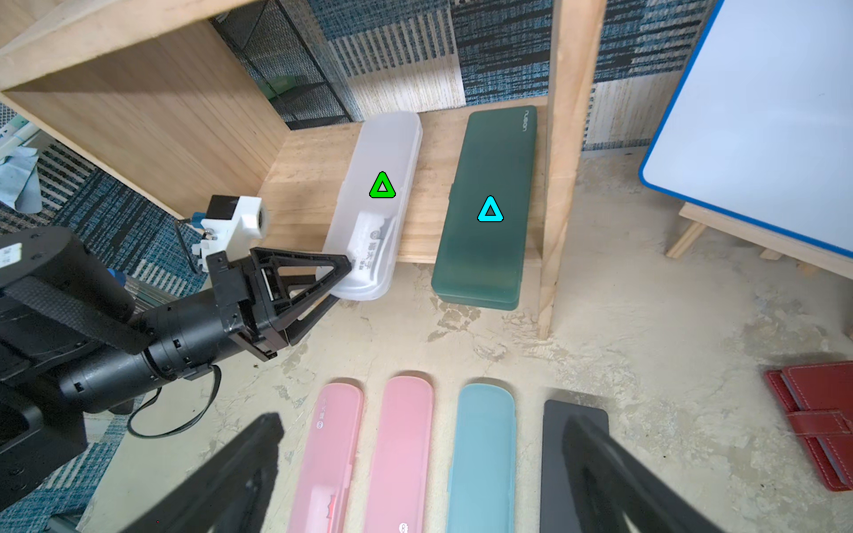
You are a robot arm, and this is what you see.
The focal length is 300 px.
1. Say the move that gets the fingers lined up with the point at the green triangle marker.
left by 4.5 cm, up by 1.4 cm
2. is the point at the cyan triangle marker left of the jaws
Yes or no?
no
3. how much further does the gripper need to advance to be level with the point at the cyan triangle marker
approx. 19.7 cm
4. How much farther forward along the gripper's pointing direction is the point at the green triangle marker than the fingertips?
approx. 26.8 cm
